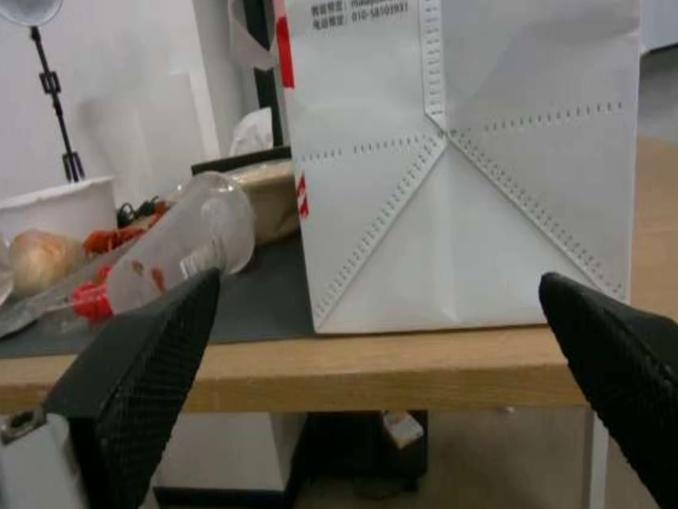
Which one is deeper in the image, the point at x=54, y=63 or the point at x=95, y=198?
the point at x=54, y=63
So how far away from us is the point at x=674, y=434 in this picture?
about 0.071 metres
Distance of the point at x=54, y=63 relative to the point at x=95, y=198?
about 0.525 metres
